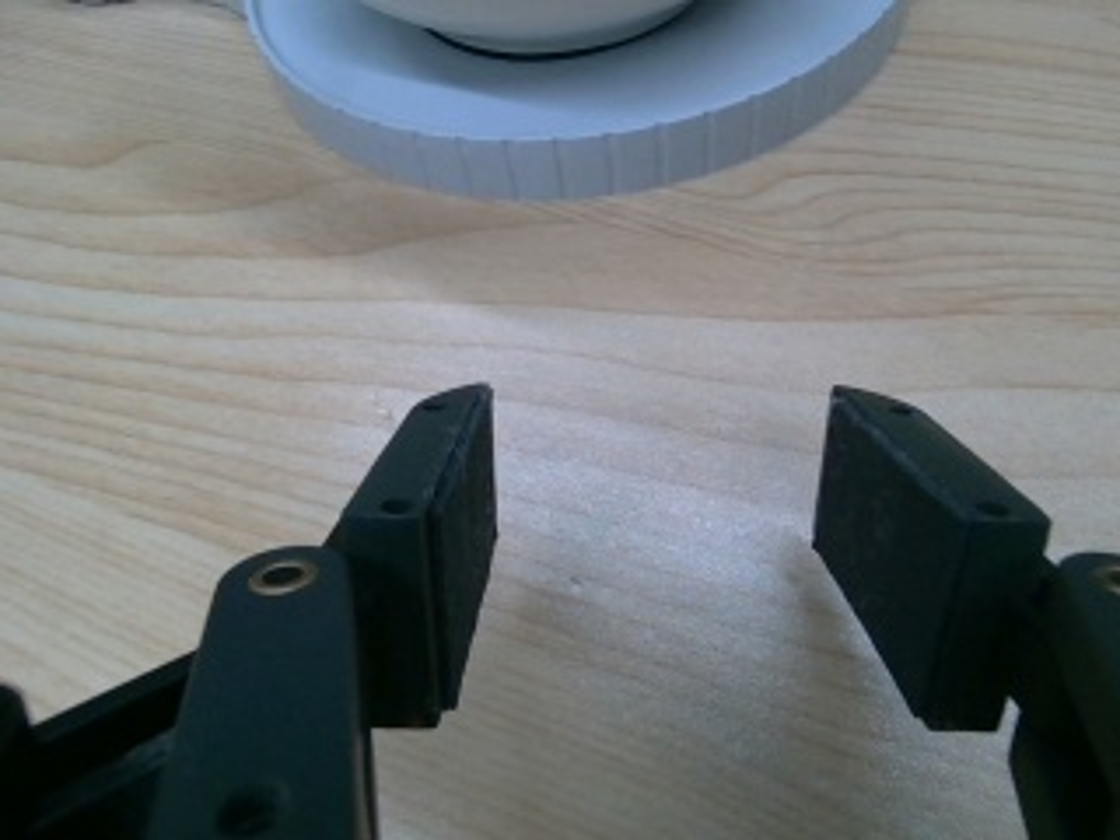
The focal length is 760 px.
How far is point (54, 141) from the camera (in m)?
0.189
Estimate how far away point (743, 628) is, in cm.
11.1
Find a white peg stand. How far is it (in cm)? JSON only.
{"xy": [628, 117], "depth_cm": 15.1}
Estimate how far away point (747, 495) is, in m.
0.122
